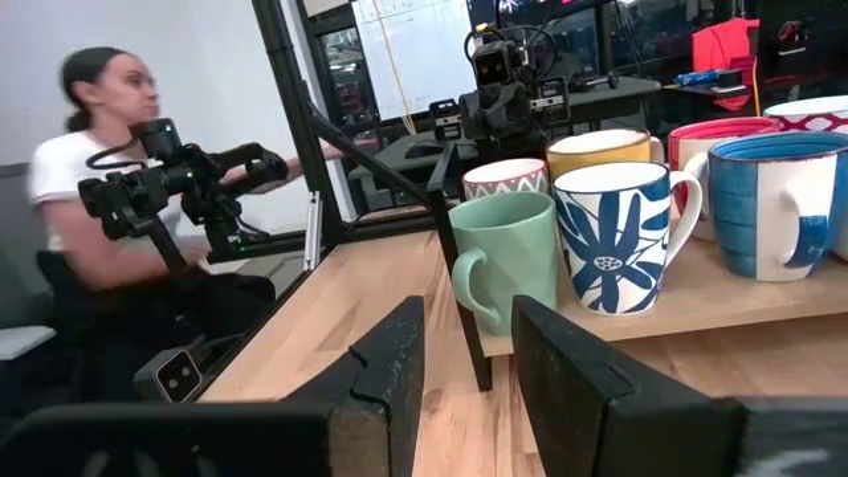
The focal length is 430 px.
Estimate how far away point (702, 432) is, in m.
0.044
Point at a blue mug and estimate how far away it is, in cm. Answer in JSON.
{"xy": [775, 172], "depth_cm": 29.6}
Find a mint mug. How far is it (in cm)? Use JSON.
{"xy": [496, 266], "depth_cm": 31.5}
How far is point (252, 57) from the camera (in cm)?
279.5
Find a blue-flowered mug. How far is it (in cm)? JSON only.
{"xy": [614, 196], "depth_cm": 29.5}
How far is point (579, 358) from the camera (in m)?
0.072
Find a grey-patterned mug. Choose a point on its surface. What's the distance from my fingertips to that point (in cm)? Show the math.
Where the fingertips would meet: at (473, 314), depth ≈ 10.9 cm
Grey-patterned mug: at (513, 174), depth ≈ 43.2 cm
Forward = object depth - fingertip depth = 43.2 - 10.9 = 32.3 cm
Right of the fingertips ≈ 7.1 cm
Down from the fingertips ≈ -8.5 cm
Straight-line distance = sqrt(forward^2 + right^2 + down^2) = sqrt(32.3^2 + 7.1^2 + (-8.5)^2) = 34.1 cm
